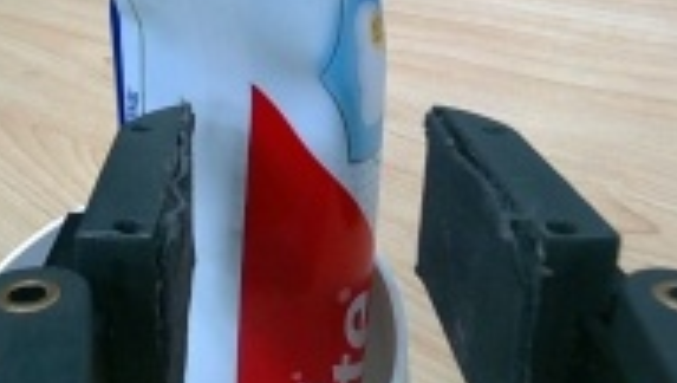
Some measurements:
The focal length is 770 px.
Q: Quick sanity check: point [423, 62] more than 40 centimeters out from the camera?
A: No
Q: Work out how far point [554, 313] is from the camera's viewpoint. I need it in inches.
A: 3.0 inches
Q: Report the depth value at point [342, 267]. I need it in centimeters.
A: 9.3 centimeters
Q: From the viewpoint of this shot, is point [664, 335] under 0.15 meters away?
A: Yes
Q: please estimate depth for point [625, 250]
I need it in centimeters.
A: 24.8 centimeters
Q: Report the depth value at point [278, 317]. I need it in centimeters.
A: 9.5 centimeters
